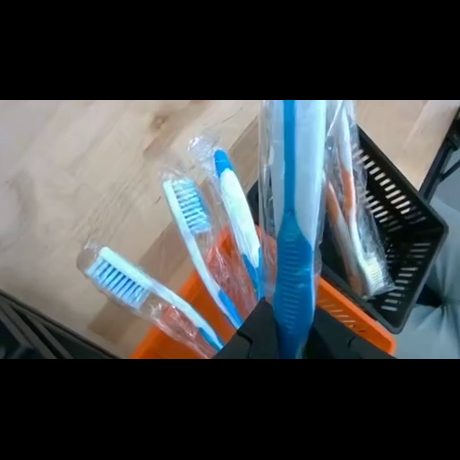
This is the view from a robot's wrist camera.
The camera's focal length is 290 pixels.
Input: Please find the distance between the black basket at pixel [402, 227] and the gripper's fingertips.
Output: 8.1 inches
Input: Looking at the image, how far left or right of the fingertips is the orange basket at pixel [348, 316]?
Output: 2.0 inches to the right
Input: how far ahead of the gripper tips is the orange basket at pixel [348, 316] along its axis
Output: 3.2 inches
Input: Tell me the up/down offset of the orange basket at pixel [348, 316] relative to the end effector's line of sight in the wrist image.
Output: 2.1 inches down
